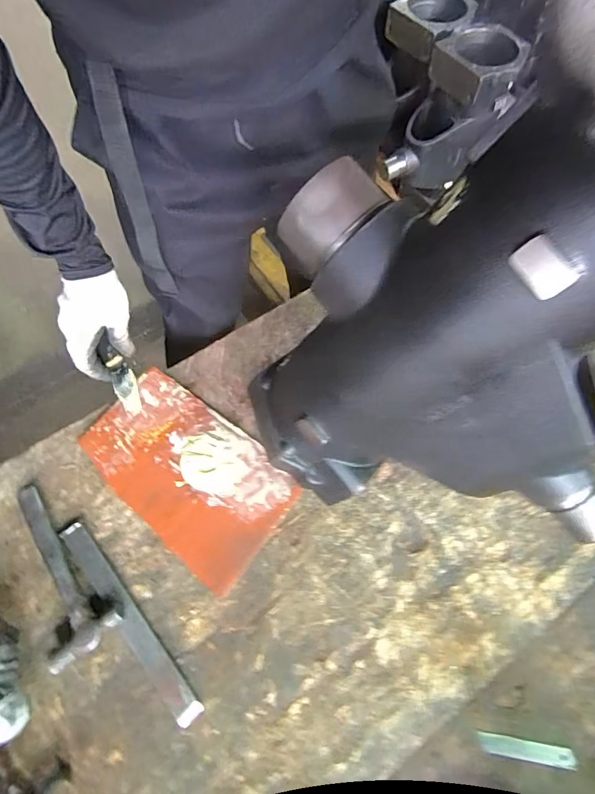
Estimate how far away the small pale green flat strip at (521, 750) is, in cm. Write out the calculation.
Endpoints: (479, 741), (577, 761)
Real span ≈ 10.7 cm
Span in the image = √((577 - 479)² + (761 - 741)²) = 100 px
Focal length ≈ 420 px
Distance = focal length · real span / span in the image = 420 · 10.7 / 100 = 44.9 cm
